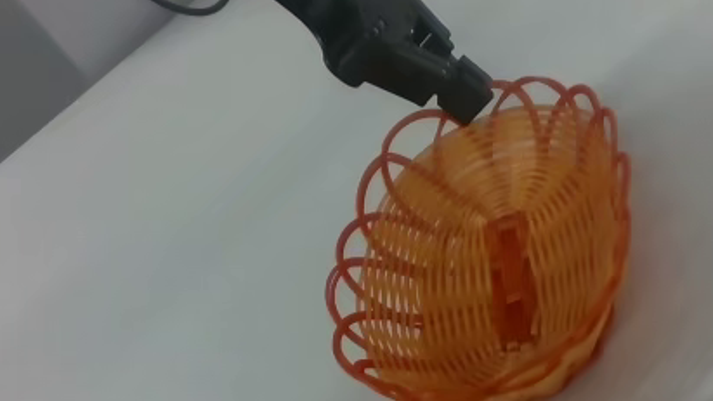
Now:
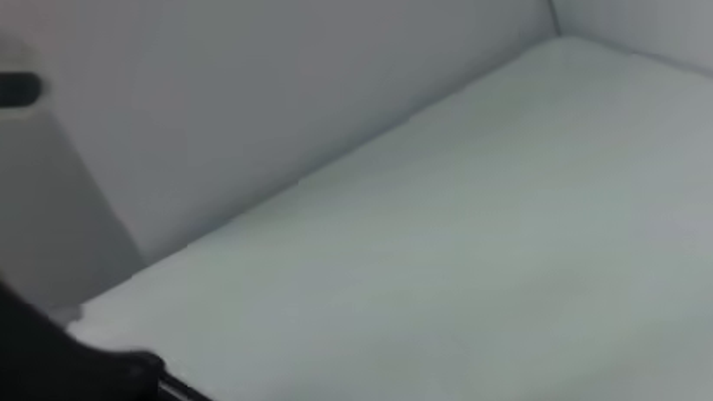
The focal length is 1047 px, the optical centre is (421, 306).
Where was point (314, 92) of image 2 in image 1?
out of view
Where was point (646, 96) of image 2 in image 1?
out of view
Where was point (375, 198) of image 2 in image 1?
out of view
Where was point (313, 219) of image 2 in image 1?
[238, 11]
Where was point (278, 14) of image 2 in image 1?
out of view
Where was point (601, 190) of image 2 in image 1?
out of view
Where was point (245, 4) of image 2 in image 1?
out of view
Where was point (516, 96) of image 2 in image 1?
out of view
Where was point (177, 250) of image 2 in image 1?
[115, 68]
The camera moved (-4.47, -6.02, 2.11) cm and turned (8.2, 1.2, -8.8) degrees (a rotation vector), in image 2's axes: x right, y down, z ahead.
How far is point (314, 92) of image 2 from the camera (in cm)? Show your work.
In image 1: out of view, so can't triangulate
Depth by eye ≈ 80.6 cm
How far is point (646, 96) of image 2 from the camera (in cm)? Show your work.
In image 1: out of view, so can't triangulate
Depth by eye ≈ 73.0 cm
